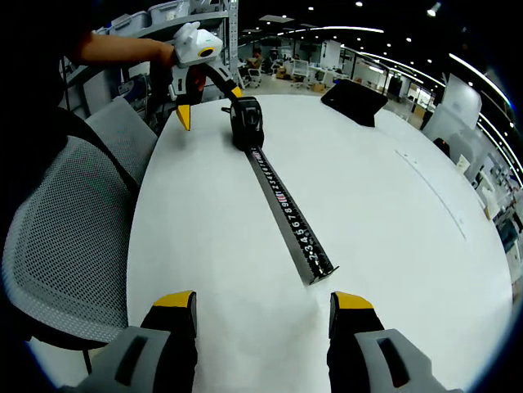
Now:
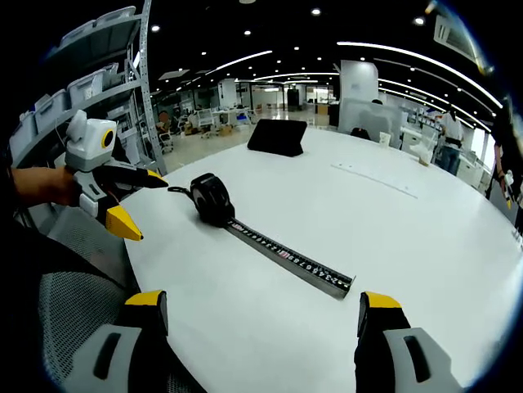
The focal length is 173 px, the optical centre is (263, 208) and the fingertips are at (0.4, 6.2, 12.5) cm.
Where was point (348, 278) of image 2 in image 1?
[329, 265]
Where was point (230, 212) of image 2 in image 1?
[259, 140]
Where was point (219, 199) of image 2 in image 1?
[248, 121]
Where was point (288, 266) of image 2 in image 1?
[276, 213]
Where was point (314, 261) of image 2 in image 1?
[306, 222]
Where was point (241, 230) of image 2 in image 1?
[258, 159]
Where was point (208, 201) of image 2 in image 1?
[238, 120]
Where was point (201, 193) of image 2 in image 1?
[235, 111]
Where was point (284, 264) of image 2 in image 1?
[274, 208]
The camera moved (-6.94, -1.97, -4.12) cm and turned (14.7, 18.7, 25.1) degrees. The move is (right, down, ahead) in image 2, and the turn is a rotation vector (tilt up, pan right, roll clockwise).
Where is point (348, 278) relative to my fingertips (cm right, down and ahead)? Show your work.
Match in image 1: (329, 265)
Lens distortion: too large to triangulate
Depth by eye ≈ 19.0 cm
Right of the camera ≈ 10.9 cm
Down from the camera ≈ 9.0 cm
Offset = (right, down, depth) − fingertips = (10.9, 9.0, 19.0) − (0.4, 6.2, 12.5) = (10.5, 2.8, 6.5) cm
Would the fingertips close on that exact spot? no
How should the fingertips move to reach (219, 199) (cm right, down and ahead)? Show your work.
Match in image 1: (248, 121)
Lens distortion: small
Corrected for the turn = (248, 121) rotated by (-14.7, -18.7, -25.1) degrees = (164, 191)
Disparity in x = 164 − 219 = -55 px
Pixels from centre = 164 − 263 = -99 px
Depth = (focal length × move right − pixels from centre × move ahead) ÷ disparity = (173 × (-6.94) − (-99) × (-4.12)) ÷ (-55) = (-1200.62 − 407.88) ÷ (-55) = -1608.5 ÷ (-55) = 29.2 cm
Right of the camera ≈ -7.7 cm
Down from the camera ≈ -1.6 cm
Offset = (right, down, depth) − fingertips = (-7.7, -1.6, 29.2) − (0.4, 6.2, 12.5) = (-8.1, -7.8, 16.7) cm
Would the fingertips close on that exact spot? no
